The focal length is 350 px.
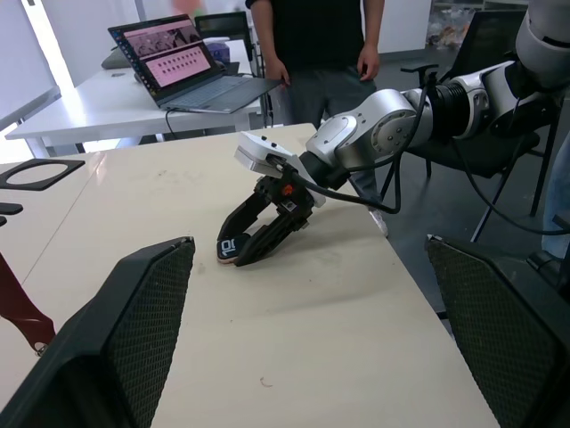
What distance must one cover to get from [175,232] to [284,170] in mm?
176

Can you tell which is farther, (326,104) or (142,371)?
(326,104)

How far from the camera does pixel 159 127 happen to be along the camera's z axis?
0.93 m

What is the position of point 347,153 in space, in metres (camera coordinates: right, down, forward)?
(0.072, -0.066, 0.378)

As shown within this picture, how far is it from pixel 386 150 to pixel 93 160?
0.55 meters

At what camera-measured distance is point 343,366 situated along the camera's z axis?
0.27 meters

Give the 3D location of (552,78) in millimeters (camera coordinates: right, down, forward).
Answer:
(253, -126, 316)

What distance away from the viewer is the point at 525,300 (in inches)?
2.54

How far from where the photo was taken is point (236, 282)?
1.170 ft

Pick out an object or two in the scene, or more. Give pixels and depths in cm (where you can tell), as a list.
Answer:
- person (321, 41)
- open laptop (183, 68): 98.6 cm

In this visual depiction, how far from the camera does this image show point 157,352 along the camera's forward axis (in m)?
0.07

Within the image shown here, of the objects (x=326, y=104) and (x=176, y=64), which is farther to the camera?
(x=326, y=104)

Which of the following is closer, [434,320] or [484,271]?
[484,271]

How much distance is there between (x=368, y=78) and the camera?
3.711 feet

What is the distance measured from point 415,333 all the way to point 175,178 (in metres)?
0.42

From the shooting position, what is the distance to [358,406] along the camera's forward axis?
0.802 feet

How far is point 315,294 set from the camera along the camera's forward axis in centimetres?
33.7

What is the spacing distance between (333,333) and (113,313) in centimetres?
26.2
